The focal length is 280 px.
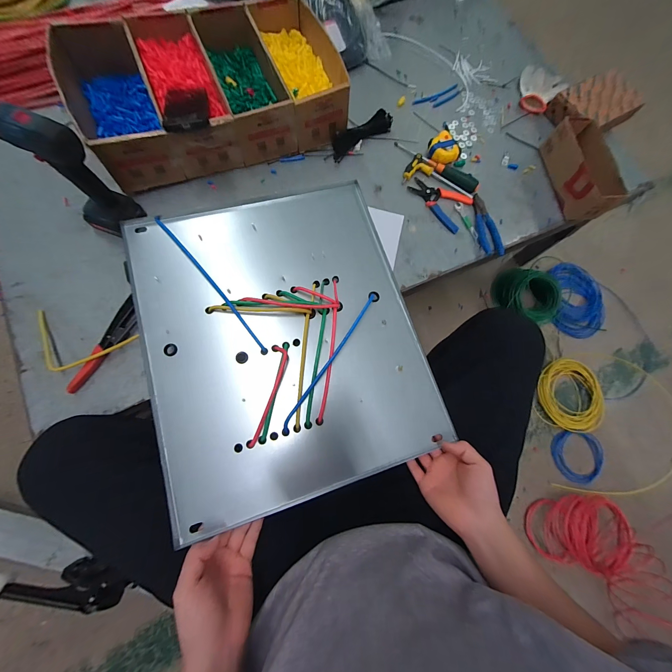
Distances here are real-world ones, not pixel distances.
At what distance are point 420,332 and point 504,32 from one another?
98.8 centimetres

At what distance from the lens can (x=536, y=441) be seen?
100.4 centimetres

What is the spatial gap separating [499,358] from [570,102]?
747 millimetres

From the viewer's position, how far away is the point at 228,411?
43.9 centimetres

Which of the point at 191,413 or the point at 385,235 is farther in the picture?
the point at 385,235

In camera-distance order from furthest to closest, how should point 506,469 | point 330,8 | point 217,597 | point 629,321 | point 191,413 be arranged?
point 629,321 → point 330,8 → point 506,469 → point 191,413 → point 217,597

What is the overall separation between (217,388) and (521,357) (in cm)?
51.9

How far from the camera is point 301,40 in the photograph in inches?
26.94

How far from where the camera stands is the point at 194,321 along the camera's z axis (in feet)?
1.511

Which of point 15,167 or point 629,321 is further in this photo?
point 629,321

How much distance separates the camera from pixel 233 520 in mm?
397

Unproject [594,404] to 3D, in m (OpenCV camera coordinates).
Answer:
(0.984, 0.262, 1.074)

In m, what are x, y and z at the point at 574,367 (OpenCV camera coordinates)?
(0.891, 0.118, 1.054)

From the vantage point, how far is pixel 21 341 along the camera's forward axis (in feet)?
1.635

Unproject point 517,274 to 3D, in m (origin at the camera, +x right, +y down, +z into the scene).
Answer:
(0.721, -0.244, 1.119)

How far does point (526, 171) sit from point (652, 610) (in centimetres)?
132.7

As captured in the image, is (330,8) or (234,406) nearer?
(234,406)

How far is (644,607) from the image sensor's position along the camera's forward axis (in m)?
0.856

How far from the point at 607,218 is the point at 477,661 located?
1724mm

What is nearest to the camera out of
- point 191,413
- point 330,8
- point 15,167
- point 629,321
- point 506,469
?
point 191,413

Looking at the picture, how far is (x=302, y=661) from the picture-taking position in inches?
11.80

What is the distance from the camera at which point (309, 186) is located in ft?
2.110

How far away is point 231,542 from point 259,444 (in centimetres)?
13.1
